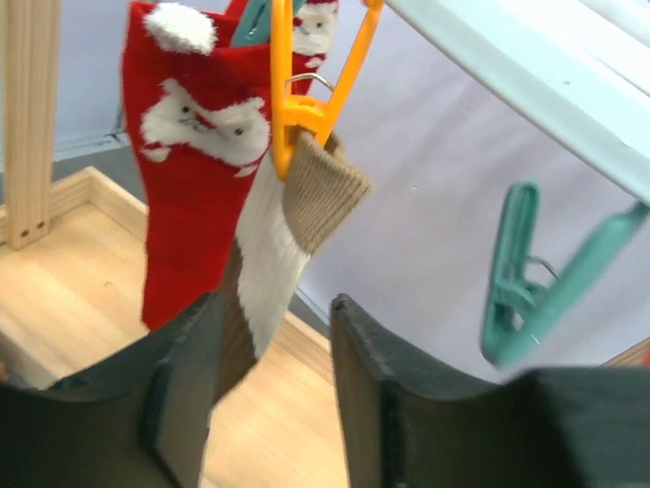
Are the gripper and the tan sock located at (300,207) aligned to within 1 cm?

No.

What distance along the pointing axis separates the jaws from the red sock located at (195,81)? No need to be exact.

8 cm.

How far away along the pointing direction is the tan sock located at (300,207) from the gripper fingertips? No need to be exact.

2 cm.

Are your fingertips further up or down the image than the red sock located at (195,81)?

Down.

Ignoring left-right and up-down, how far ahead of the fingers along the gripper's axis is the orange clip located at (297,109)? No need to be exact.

4 cm.

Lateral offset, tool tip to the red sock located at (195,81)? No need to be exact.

Left: 3 cm.

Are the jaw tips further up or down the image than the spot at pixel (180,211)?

Down.

